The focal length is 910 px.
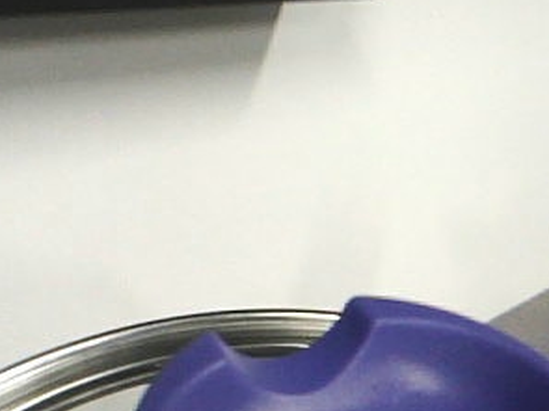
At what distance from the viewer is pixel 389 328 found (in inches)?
4.98

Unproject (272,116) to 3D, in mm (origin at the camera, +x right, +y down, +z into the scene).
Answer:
(-1, -49, 511)

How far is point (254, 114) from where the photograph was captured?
50.3 cm

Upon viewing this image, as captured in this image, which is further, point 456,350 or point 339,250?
point 339,250

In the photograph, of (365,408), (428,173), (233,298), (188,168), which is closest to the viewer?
(365,408)

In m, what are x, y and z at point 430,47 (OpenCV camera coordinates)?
(0.101, -0.103, 0.589)

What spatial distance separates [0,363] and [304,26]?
22.9 centimetres

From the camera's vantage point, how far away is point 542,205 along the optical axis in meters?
0.78

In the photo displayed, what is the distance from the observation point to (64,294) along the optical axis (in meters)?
0.45

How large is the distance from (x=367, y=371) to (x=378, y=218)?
0.49 metres

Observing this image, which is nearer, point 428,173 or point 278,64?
point 278,64

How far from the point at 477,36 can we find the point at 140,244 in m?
0.29

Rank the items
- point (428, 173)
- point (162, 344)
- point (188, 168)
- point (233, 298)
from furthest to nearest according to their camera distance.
1. point (428, 173)
2. point (233, 298)
3. point (188, 168)
4. point (162, 344)

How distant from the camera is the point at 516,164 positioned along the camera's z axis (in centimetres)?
71.8

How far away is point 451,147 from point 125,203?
0.891 feet

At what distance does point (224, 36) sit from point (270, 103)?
0.05 m

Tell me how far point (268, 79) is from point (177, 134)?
0.06 meters

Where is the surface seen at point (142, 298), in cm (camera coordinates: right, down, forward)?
(-6.7, 4.8, 48.7)

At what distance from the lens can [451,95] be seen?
623 millimetres

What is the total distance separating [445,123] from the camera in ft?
2.07

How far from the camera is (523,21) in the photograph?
654 millimetres

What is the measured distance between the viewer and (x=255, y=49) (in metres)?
0.49

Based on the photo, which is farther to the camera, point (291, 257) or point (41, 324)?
point (291, 257)
